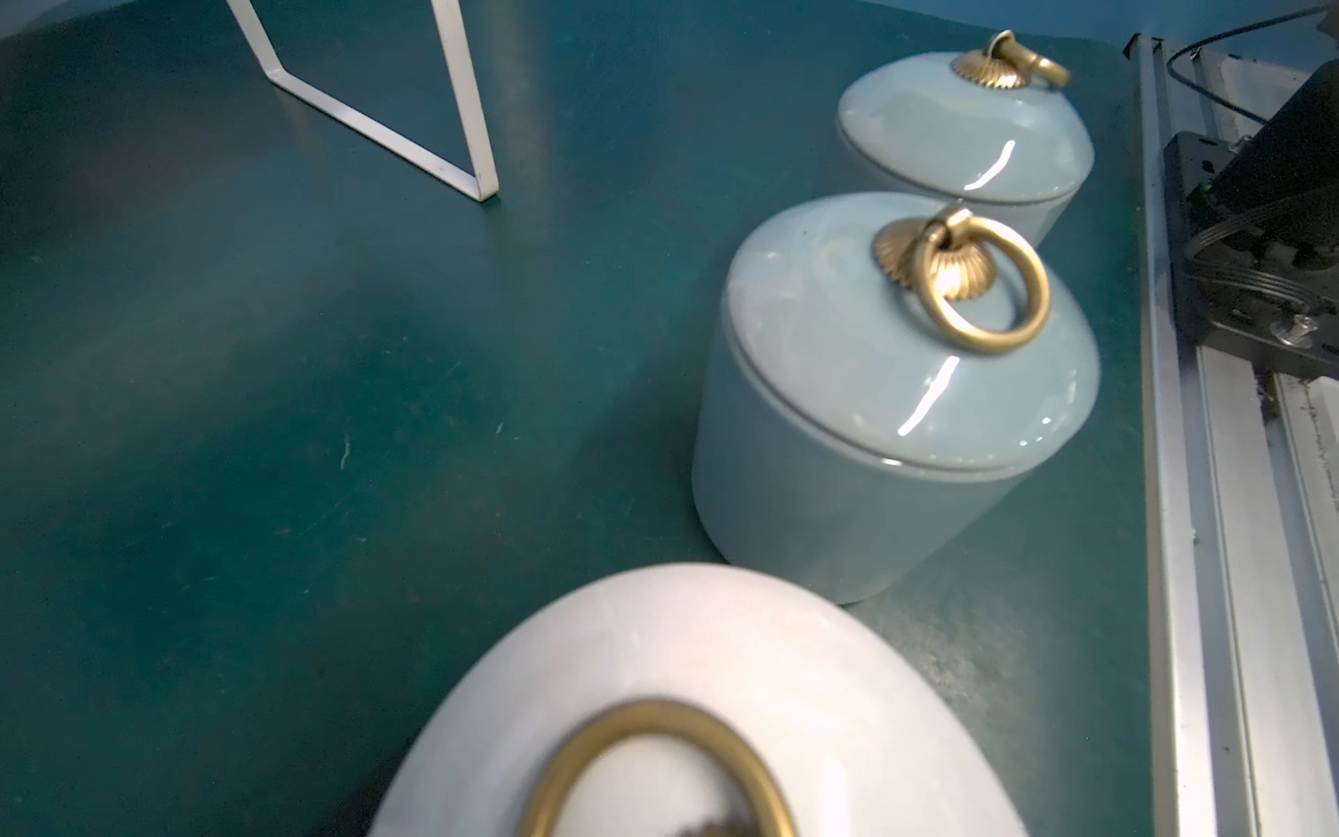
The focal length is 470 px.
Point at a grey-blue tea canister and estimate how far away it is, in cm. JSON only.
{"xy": [904, 361], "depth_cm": 8.0}
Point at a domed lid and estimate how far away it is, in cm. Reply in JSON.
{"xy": [839, 338], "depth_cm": 8.3}
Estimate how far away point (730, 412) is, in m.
0.10
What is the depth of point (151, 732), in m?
0.12
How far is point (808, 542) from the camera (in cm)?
10.9
